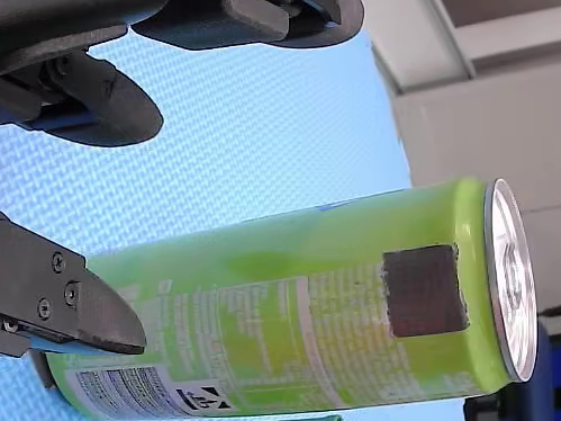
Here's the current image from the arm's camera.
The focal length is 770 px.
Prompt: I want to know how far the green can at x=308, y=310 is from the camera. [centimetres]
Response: roughly 17.8 cm

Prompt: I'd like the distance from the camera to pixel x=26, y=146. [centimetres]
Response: roughly 23.2 cm

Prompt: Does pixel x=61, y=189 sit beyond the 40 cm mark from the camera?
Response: nope

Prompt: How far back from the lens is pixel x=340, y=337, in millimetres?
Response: roughly 175 mm

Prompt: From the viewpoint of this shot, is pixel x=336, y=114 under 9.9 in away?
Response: nope

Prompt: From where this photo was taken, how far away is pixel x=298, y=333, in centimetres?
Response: roughly 18.0 cm

